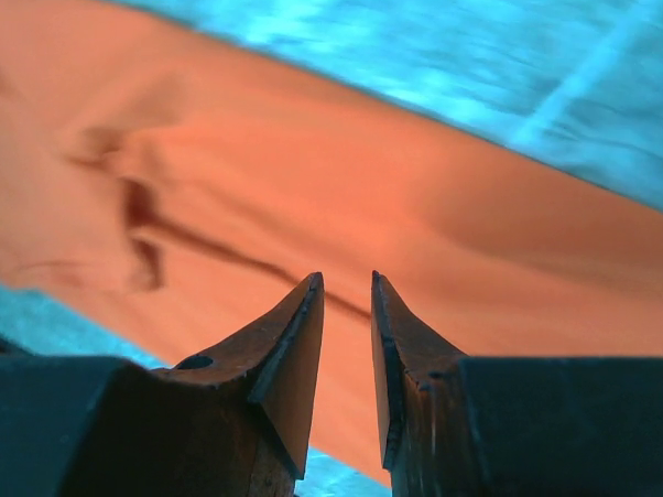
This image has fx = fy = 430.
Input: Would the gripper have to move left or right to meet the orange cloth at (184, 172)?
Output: Left
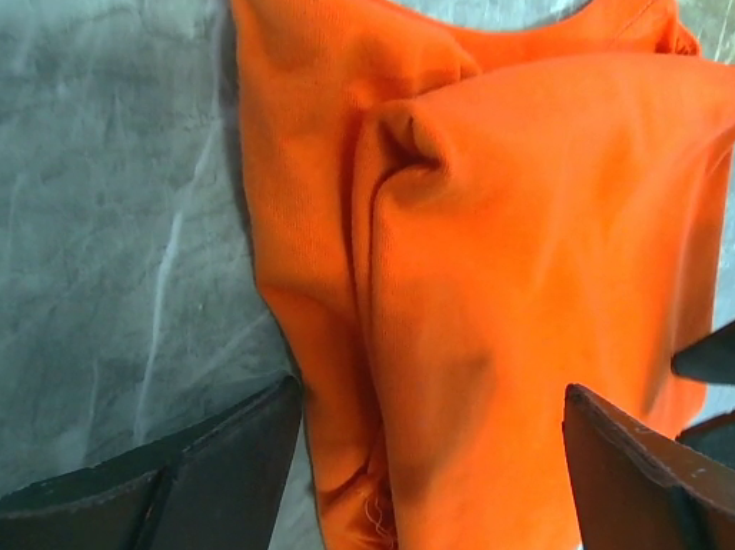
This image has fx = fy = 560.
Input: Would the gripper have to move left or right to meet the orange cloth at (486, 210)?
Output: Right
